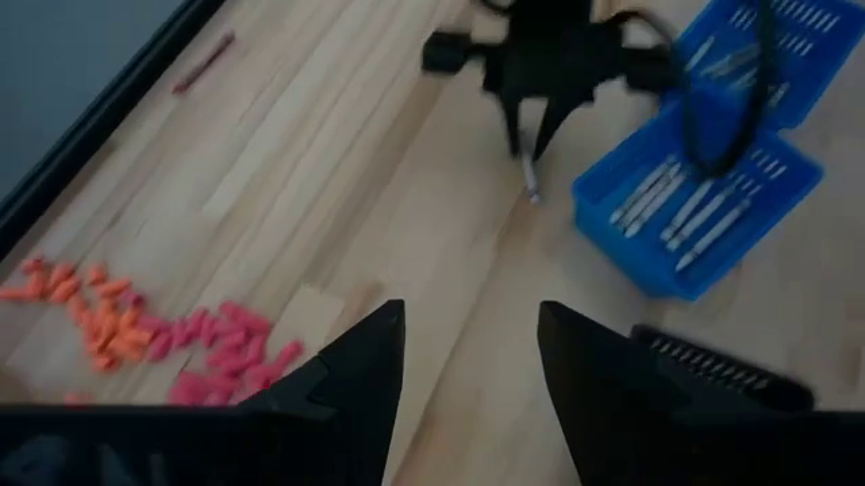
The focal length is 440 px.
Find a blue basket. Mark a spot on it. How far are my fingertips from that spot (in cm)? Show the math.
Where the fingertips would meet: pixel (476, 323), depth ≈ 11.0 cm
Blue basket: pixel (608, 182), depth ≈ 35.7 cm
Ahead = object depth - fingertip depth = 35.7 - 11.0 = 24.7 cm
Right of the fingertips ≈ 13.2 cm
Down from the fingertips ≈ -7.1 cm
Straight-line distance = √(ahead² + right² + down²) = √(24.7² + 13.2² + (-7.1)²) = 28.9 cm
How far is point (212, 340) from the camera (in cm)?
34.2
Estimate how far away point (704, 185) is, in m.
0.37
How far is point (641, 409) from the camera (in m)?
0.06
